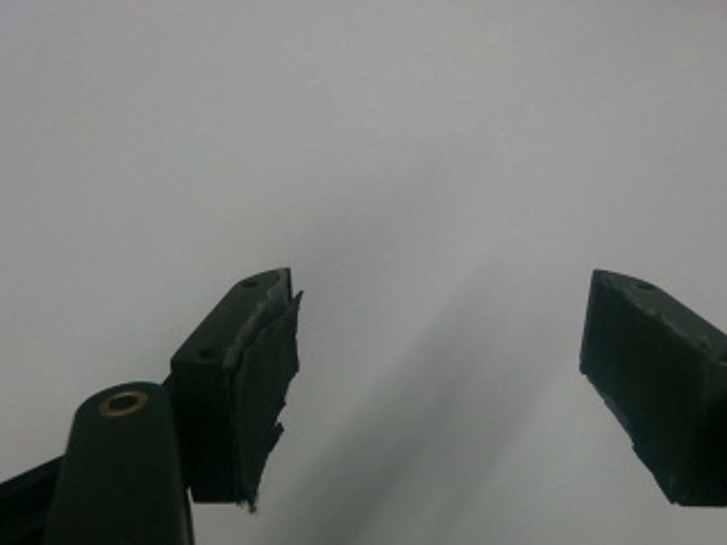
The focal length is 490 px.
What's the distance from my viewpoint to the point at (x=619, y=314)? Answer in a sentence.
In this image, the depth of the point at (x=619, y=314) is roughly 8.8 cm.

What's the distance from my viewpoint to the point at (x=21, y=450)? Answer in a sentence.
In this image, the depth of the point at (x=21, y=450) is roughly 16.5 cm.

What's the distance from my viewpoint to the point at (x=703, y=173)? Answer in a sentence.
In this image, the depth of the point at (x=703, y=173) is roughly 21.0 cm.

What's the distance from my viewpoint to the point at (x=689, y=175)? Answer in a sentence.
In this image, the depth of the point at (x=689, y=175) is roughly 20.9 cm.

